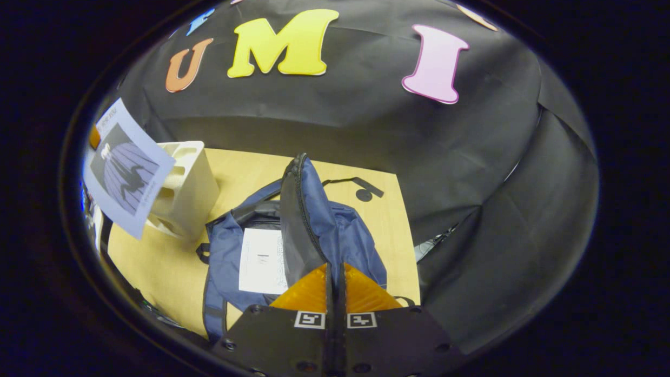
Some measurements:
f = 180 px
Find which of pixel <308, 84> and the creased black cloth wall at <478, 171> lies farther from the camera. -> creased black cloth wall at <478, 171>
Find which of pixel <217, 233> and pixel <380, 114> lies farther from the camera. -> pixel <380, 114>
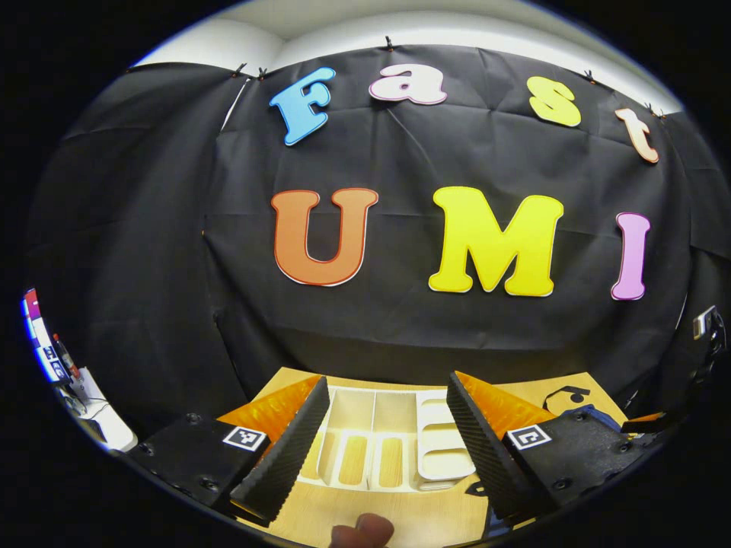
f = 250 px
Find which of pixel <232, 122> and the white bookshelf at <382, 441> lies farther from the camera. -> pixel <232, 122>
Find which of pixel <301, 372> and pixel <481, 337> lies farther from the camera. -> pixel <301, 372>
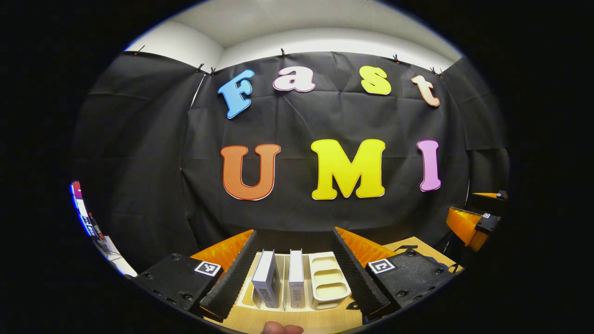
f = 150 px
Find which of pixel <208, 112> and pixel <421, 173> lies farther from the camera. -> pixel <208, 112>
